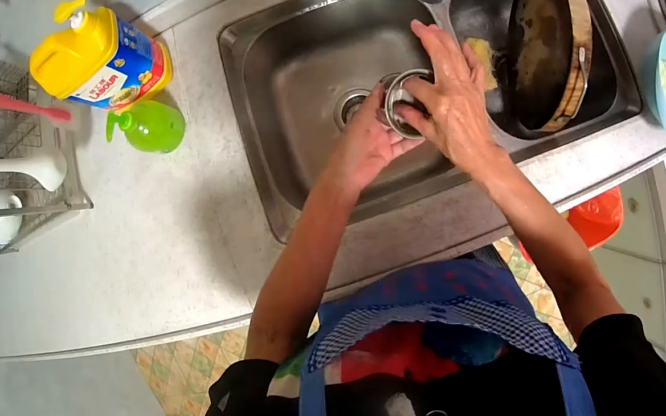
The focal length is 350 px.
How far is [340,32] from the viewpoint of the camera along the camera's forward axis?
68.1cm

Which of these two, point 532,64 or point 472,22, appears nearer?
point 532,64

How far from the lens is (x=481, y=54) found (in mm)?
648

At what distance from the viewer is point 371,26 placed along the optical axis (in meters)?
0.671

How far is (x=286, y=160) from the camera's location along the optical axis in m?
0.745

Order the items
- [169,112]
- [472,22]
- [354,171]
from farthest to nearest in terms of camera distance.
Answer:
[472,22] → [169,112] → [354,171]

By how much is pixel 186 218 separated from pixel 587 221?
2.780ft

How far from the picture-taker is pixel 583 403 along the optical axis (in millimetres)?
163

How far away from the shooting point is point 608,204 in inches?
23.64

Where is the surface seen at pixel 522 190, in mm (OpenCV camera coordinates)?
(194, -16, 324)

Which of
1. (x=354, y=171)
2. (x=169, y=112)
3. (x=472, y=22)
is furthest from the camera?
(x=472, y=22)

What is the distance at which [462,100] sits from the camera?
0.317m

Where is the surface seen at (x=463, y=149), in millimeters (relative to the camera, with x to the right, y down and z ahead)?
(130, -58, 332)

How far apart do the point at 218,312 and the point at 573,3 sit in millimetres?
769

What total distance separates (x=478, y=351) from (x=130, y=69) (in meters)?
0.588

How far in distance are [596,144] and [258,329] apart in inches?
23.71

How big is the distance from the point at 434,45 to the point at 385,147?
143 mm

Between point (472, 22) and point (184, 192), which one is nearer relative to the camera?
point (184, 192)

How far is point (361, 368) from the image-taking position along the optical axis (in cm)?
24.6

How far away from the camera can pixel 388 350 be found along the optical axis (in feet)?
0.871

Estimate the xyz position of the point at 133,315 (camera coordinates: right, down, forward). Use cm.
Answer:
(-41.5, 22.4, 61.2)

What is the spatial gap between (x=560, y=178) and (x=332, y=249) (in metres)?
0.398
